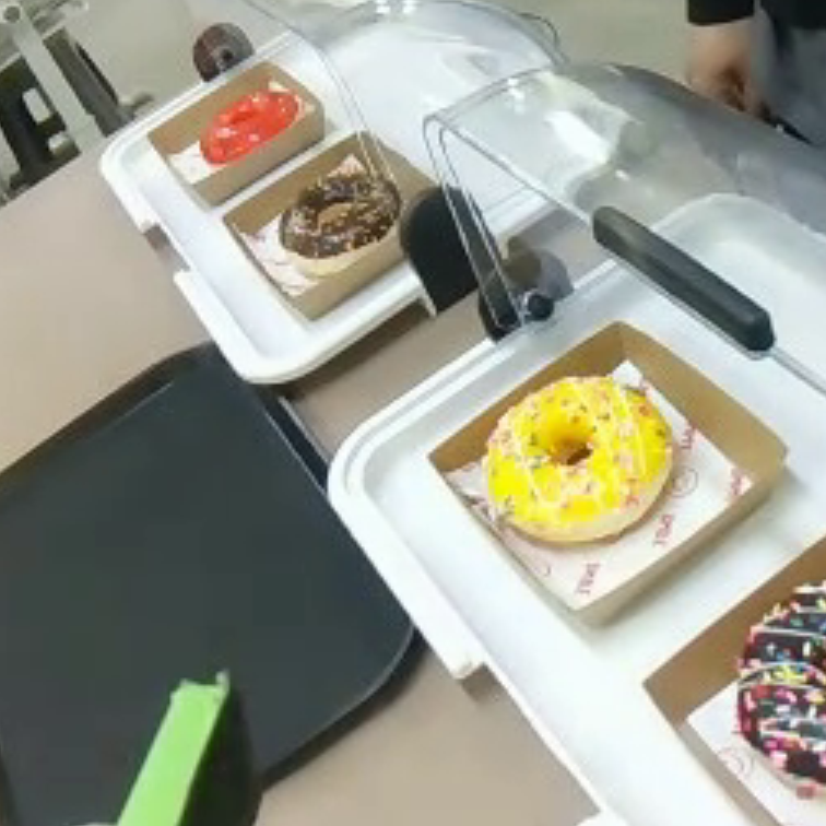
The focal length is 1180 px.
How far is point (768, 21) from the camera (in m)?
0.774
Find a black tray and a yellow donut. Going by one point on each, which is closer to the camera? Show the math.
Black tray: pixel (168, 542), depth ≈ 67.4 cm
Yellow donut: pixel (585, 457), depth ≈ 58.0 cm
Compare the depths: 58.0 < 67.4
Closer to the camera: yellow donut
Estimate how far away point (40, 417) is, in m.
0.809
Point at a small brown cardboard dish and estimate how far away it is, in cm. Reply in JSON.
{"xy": [706, 408], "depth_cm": 58.1}
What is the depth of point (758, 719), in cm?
43.6
